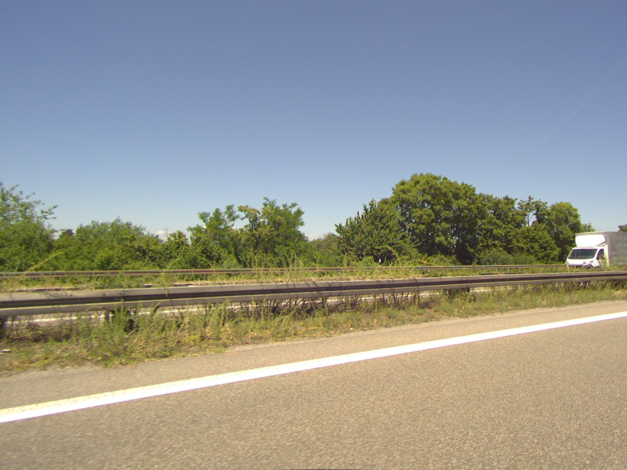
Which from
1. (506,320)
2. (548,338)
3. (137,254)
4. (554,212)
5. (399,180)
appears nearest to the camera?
(548,338)

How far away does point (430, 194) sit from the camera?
137 feet

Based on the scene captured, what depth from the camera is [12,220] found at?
2560cm

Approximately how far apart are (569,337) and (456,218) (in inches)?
1575

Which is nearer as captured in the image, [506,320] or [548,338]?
[548,338]

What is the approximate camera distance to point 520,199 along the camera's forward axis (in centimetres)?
5642

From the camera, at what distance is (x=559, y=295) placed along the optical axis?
36.0ft

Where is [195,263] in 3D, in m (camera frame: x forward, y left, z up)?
(27.11, 8.18, -1.88)

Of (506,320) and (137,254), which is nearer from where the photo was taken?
(506,320)

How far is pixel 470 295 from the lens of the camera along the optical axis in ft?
33.2

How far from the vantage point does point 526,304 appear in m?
9.83

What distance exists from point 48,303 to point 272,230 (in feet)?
95.3

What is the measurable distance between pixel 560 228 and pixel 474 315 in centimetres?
5607

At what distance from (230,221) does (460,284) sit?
2941cm

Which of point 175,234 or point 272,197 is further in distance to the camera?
point 272,197

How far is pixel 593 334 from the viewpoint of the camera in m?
6.55

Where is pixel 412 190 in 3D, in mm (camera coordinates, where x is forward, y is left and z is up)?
(41351, -10682, 4639)

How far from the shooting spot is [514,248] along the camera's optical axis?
50.0 m

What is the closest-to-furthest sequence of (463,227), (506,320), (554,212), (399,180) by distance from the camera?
(506,320)
(399,180)
(463,227)
(554,212)

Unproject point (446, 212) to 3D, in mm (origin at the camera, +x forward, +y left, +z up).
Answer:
(41709, -14518, 2432)

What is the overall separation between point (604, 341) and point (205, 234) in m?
31.5

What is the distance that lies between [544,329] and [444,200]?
134 feet

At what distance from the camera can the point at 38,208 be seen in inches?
1210
